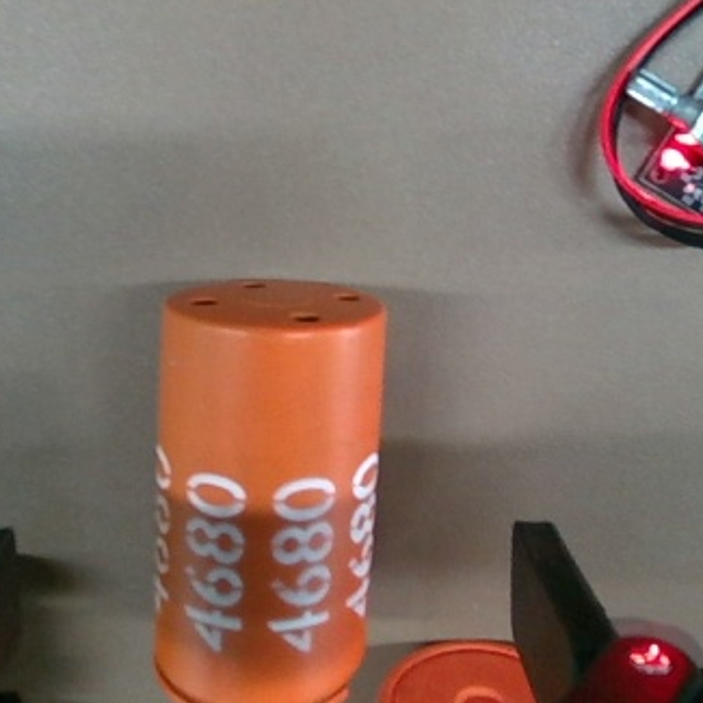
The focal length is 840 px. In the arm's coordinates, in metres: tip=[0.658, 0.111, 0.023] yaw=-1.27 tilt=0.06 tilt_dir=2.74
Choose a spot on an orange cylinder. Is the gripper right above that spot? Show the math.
Orange cylinder: at (269, 412)
Where the gripper would land: (269, 544)
Offset right in the image ~ 0.002 m
Offset up in the image ~ 0.030 m
Image right, in the arm's axes = (cos(yaw), sin(yaw)) = (cos(-1.27), sin(-1.27)) = (0.296, -0.955)
Image up, in the arm's axes = (-sin(yaw), cos(yaw)) = (0.955, 0.296)
Move = offset right * image right + offset up * image up = 0.002 * (0.296, -0.955) + 0.030 * (0.955, 0.296) = (0.029, 0.007) m
Target = tip + move = (0.658, 0.111) + (0.029, 0.007) = (0.687, 0.118) m
Length of the move = sqrt(0.029**2 + 0.007**2) = 0.030 m
Lined up (within 0.02 m)? 0.030 >= 0.02, so no
